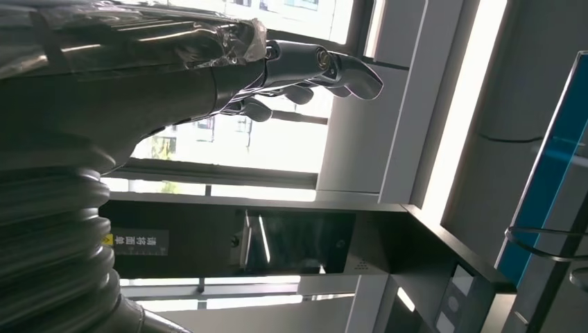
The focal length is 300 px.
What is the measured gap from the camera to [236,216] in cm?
52.4

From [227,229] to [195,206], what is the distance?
70 millimetres

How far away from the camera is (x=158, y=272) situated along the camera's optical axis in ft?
1.745

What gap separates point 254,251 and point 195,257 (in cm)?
10.4

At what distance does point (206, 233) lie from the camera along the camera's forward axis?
1.724 feet

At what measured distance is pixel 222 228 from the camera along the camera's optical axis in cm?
52.8

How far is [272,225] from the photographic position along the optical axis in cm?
54.5

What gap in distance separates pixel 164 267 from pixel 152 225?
8.4cm

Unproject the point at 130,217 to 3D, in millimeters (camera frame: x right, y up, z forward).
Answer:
(-272, -83, 493)

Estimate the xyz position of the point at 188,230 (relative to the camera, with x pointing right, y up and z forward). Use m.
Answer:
(-0.184, -0.109, 0.518)

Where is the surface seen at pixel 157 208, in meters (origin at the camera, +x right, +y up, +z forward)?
(-0.228, -0.068, 0.497)

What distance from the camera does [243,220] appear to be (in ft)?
1.740

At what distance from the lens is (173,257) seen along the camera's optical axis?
0.528m

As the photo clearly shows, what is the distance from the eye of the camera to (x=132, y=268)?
52.1cm

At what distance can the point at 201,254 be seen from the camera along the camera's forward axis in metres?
0.536
